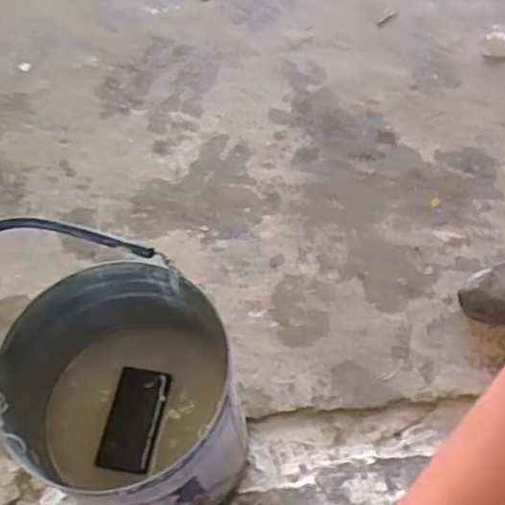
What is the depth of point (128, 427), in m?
0.876
